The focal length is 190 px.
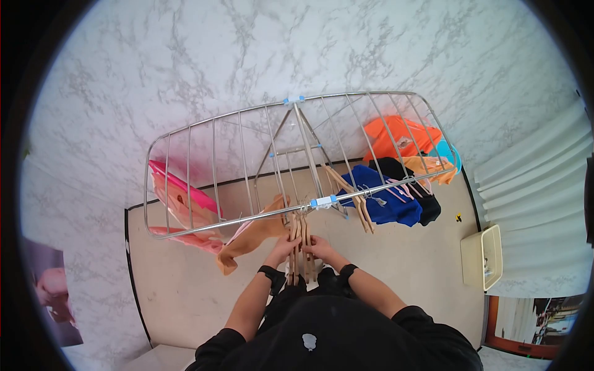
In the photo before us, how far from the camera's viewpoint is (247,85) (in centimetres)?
61.9

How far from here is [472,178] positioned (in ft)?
5.22

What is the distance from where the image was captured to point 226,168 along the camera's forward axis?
4.044 feet

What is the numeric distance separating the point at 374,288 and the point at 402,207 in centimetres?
60.2

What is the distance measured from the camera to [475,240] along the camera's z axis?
129.6 cm

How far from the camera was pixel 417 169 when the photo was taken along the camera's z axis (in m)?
0.90

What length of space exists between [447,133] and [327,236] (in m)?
1.57

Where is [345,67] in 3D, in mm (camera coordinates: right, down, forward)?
(142, -534, 626)

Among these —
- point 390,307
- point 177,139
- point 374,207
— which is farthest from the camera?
point 374,207

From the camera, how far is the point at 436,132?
92.3 centimetres

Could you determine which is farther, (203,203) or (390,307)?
(203,203)

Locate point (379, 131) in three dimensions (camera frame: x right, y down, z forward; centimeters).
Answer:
(42.2, -42.0, 105.9)

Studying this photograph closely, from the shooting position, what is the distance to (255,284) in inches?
17.15

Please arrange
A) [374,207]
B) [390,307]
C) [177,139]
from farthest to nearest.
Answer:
1. [374,207]
2. [177,139]
3. [390,307]

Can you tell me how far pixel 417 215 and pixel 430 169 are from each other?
308 millimetres

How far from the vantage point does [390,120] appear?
0.96 metres

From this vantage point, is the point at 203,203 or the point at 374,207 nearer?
the point at 203,203

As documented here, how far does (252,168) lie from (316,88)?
83.4cm

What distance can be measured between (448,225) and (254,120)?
82.60 inches

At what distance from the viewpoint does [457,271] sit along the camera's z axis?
1.45 meters

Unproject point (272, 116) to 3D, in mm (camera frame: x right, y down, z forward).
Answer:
(-180, -406, 853)

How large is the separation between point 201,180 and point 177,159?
324mm
